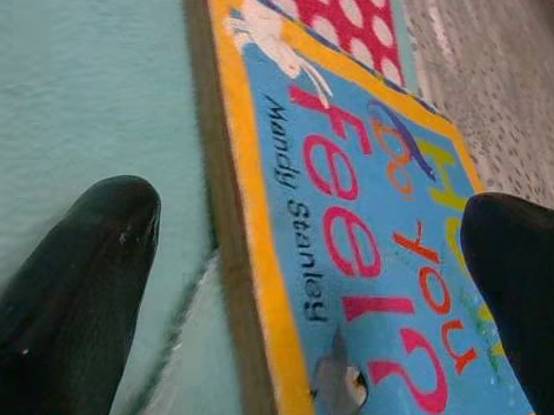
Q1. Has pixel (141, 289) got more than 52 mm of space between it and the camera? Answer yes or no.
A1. Yes.

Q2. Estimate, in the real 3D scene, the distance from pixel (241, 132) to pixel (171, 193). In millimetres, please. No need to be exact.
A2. About 23 mm.

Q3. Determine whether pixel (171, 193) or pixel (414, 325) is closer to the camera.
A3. Pixel (171, 193).

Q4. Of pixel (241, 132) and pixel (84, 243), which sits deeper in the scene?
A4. Pixel (241, 132).

